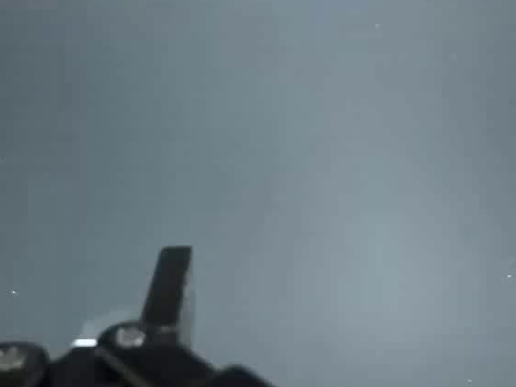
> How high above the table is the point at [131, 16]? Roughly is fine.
It's 0 cm up.
